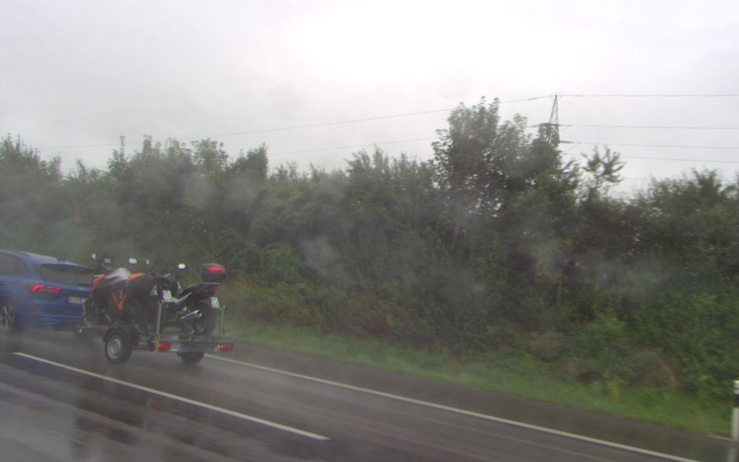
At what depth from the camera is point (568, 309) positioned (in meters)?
17.8

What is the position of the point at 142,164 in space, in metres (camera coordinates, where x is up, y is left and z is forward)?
(3.27, 11.80, 32.17)

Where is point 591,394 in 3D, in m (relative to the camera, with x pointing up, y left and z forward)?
(-3.72, -5.24, 14.11)

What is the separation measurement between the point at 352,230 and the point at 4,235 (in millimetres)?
20392

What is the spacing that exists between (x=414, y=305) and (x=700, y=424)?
9.46 m

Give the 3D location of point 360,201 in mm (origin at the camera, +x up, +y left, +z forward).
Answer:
(1071, 369, 23582)

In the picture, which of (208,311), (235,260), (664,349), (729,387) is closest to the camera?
(208,311)

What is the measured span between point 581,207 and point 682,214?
315 cm

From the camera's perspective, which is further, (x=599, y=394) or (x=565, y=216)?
(x=565, y=216)

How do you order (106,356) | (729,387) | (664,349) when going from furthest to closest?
1. (664,349)
2. (729,387)
3. (106,356)

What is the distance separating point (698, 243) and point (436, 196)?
30.4 ft

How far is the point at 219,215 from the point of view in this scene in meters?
27.3

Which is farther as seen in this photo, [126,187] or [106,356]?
[126,187]

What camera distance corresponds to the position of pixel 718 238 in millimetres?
18308

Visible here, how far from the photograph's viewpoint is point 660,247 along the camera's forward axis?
18.7 metres

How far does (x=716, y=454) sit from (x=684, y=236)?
7421mm

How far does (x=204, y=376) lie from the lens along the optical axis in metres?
9.04

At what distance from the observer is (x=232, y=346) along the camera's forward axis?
9.43 meters

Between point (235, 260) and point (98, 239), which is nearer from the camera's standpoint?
point (235, 260)

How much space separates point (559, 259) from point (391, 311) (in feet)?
20.0

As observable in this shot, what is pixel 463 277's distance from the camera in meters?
18.9

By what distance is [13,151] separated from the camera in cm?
3610

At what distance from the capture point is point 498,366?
53.7 ft
